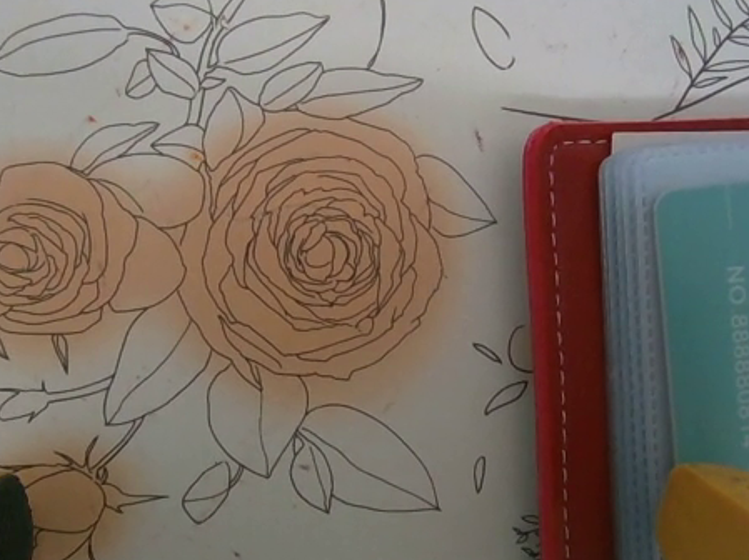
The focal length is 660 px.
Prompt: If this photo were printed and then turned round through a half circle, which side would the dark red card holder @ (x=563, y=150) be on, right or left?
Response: Left.

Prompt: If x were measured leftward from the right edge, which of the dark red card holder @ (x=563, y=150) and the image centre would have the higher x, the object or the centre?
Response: The centre.

